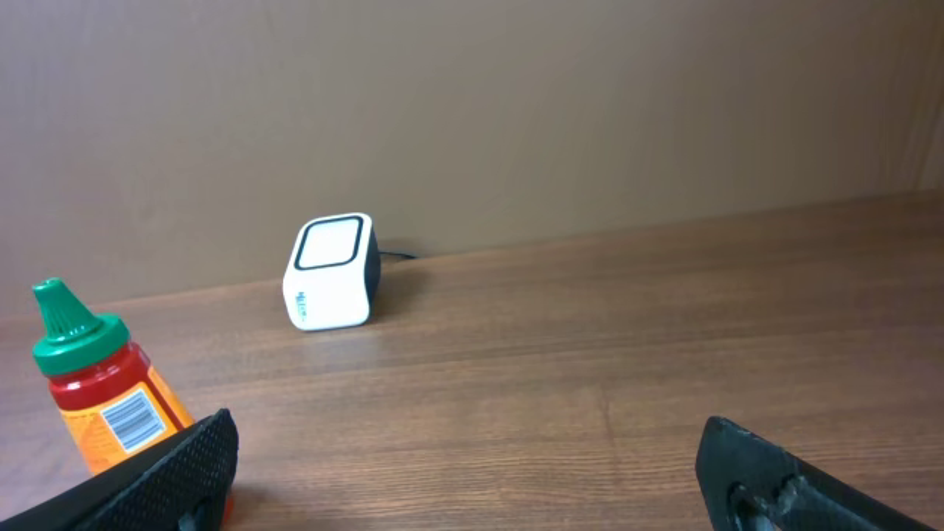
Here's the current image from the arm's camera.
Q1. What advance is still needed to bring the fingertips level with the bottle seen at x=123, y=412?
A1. 5.4 cm from the fingertips.

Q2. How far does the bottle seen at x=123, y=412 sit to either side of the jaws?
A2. It comes to 11.8 cm left.

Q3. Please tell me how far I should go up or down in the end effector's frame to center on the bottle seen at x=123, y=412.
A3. Shift 4.3 cm down.

